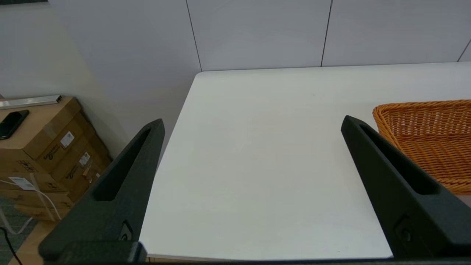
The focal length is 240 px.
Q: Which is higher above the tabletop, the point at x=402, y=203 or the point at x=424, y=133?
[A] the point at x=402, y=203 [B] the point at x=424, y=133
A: [A]
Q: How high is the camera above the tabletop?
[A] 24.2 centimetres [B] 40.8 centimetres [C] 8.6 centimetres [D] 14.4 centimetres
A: [B]
